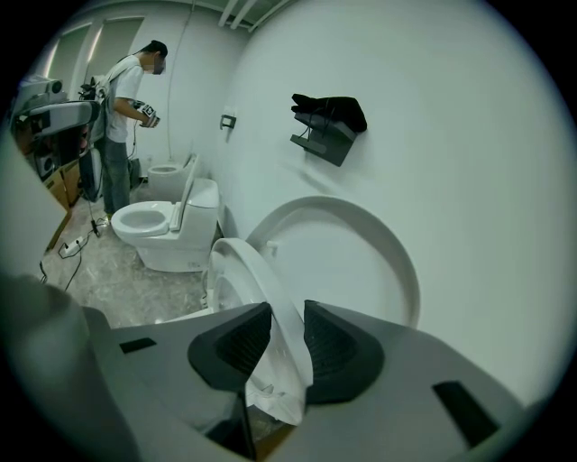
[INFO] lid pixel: <361, 262>
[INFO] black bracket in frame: YES
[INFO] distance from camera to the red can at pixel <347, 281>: not in view
